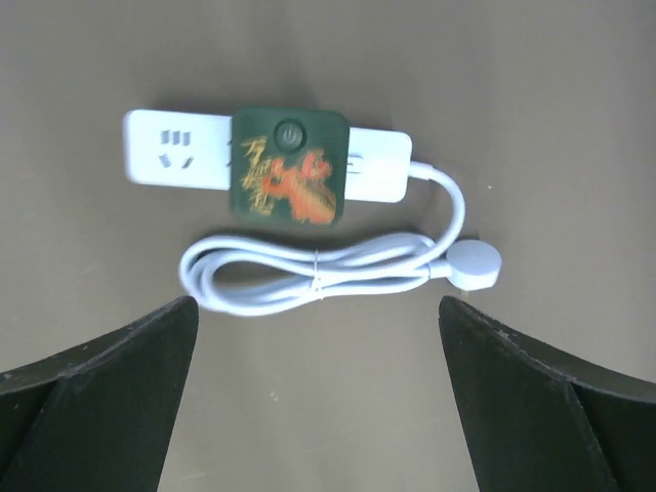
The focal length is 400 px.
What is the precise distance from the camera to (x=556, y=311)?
0.32 metres

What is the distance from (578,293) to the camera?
31.4cm

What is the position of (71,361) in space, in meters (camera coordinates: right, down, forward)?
(-0.055, 0.024, 0.085)

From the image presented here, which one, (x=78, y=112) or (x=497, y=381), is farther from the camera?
(x=78, y=112)

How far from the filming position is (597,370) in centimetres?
8.1

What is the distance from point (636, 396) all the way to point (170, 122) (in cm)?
24.5

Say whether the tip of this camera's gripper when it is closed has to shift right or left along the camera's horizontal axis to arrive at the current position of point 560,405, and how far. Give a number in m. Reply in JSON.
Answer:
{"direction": "right", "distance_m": 0.047}

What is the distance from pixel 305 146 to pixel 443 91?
0.434 ft

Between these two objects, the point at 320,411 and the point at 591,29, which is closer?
the point at 591,29

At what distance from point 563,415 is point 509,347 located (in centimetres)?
2.4

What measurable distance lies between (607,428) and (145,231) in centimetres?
27.9

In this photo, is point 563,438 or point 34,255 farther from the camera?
point 34,255

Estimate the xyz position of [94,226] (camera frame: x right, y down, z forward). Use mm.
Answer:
(-161, -16, 275)

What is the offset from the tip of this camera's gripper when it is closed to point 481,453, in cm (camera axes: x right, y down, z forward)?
(4.6, 3.7, -3.8)

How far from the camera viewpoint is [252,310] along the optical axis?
0.27 meters

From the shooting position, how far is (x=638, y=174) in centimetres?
29.1

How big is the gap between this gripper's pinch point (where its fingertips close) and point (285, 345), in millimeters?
171

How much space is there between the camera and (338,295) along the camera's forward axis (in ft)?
0.99

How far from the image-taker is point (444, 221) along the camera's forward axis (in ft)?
0.95

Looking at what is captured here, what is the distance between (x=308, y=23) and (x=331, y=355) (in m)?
0.23

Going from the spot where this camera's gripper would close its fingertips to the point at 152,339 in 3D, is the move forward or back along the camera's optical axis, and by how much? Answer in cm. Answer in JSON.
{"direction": "back", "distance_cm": 4.1}

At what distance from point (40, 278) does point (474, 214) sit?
31.4 centimetres

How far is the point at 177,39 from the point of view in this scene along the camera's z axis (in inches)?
9.77

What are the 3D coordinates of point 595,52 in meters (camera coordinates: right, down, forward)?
(0.179, -0.132, 0.266)

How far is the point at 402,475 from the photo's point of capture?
35.1 cm

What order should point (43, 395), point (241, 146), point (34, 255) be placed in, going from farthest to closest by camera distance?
point (34, 255) → point (241, 146) → point (43, 395)

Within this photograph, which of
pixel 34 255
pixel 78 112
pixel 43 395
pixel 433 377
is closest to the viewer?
pixel 43 395
